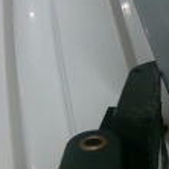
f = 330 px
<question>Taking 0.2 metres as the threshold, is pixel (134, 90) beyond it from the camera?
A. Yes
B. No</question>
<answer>B. No</answer>
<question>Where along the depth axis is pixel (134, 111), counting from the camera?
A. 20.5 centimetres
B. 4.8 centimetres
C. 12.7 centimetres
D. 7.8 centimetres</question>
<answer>D. 7.8 centimetres</answer>
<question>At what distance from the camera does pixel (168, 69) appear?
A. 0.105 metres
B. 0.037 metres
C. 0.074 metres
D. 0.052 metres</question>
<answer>A. 0.105 metres</answer>
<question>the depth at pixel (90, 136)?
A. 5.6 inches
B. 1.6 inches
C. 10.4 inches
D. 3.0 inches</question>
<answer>D. 3.0 inches</answer>
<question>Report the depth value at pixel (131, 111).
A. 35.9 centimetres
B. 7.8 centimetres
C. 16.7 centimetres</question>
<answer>B. 7.8 centimetres</answer>
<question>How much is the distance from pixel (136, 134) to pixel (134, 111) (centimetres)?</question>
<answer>0.5 centimetres.</answer>
